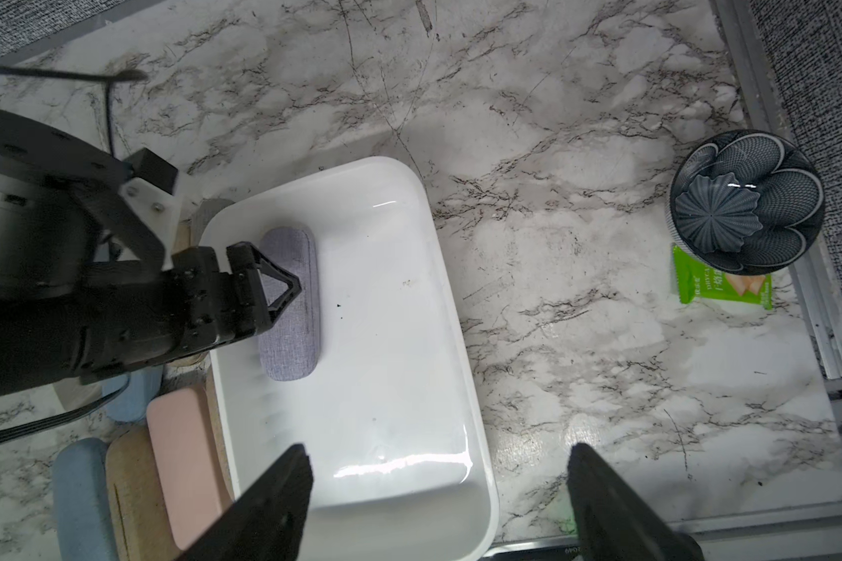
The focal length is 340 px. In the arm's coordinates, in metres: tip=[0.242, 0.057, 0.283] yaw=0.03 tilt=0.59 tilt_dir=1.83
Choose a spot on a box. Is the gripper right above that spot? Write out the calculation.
Box: at (377, 374)
Where the gripper would land: (481, 358)
Error right in the picture: about -0.117 m
Error up in the picture: about -0.018 m
Picture right, in the arm's axes = (cos(yaw), sin(yaw)) = (cos(0.03), sin(0.03)) = (1.000, 0.030)
Picture up, in the arm's axes = (-sin(yaw), cos(yaw)) = (-0.030, 1.000)
Move = error right * picture right + error up * picture up = -0.117 * (1.000, 0.030) + (-0.018) * (-0.030, 1.000) = (-0.116, -0.022) m
Target = tip + move = (0.242, 0.057) + (-0.116, -0.022) = (0.126, 0.035) m
Length of the move = sqrt((-0.116)^2 + (-0.022)^2) = 0.118 m
Lined up (within 0.02 m)? 0.118 >= 0.02, so no
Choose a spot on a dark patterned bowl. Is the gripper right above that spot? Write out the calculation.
Dark patterned bowl: at (746, 201)
Where the gripper would land: (481, 358)
Error right in the picture: about 0.251 m
Error up in the picture: about 0.145 m
Picture right, in the arm's axes = (cos(yaw), sin(yaw)) = (cos(0.03), sin(0.03)) = (1.000, 0.030)
Picture up, in the arm's axes = (-sin(yaw), cos(yaw)) = (-0.030, 1.000)
Move = error right * picture right + error up * picture up = 0.251 * (1.000, 0.030) + 0.145 * (-0.030, 1.000) = (0.247, 0.153) m
Target = tip + move = (0.242, 0.057) + (0.247, 0.153) = (0.489, 0.210) m
Length of the move = sqrt(0.247^2 + 0.153^2) = 0.291 m
Lined up (within 0.02 m)? 0.291 >= 0.02, so no
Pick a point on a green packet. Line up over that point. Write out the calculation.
Green packet: at (721, 286)
Where the gripper would land: (481, 358)
Error right in the picture: about 0.228 m
Error up in the picture: about 0.070 m
Picture right, in the arm's axes = (cos(yaw), sin(yaw)) = (cos(0.03), sin(0.03)) = (1.000, 0.030)
Picture up, in the arm's axes = (-sin(yaw), cos(yaw)) = (-0.030, 1.000)
Move = error right * picture right + error up * picture up = 0.228 * (1.000, 0.030) + 0.070 * (-0.030, 1.000) = (0.226, 0.077) m
Target = tip + move = (0.242, 0.057) + (0.226, 0.077) = (0.468, 0.134) m
Length of the move = sqrt(0.226^2 + 0.077^2) = 0.239 m
Lined up to begin with (within 0.02 m)? 0.239 >= 0.02, so no
